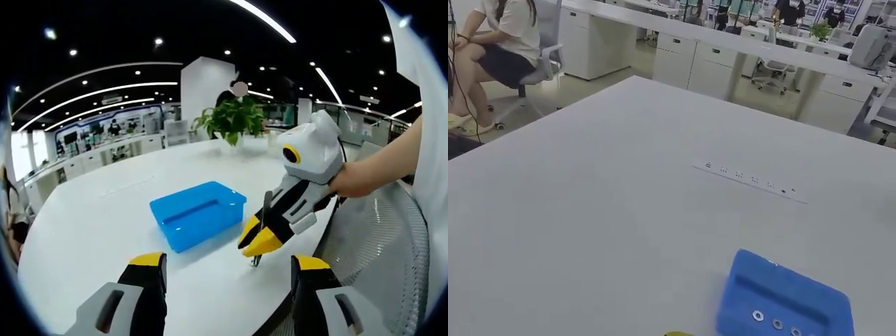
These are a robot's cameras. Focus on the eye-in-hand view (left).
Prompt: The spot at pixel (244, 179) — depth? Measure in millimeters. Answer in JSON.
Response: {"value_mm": 506}

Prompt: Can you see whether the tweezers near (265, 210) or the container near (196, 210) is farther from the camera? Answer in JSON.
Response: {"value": "container"}

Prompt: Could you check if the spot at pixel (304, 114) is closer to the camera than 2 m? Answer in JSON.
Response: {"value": false}

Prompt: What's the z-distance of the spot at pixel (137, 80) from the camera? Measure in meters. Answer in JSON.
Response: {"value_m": 3.710}

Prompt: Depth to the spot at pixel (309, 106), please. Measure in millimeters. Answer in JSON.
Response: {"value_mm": 4417}

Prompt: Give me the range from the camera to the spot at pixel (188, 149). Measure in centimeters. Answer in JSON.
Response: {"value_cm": 104.9}

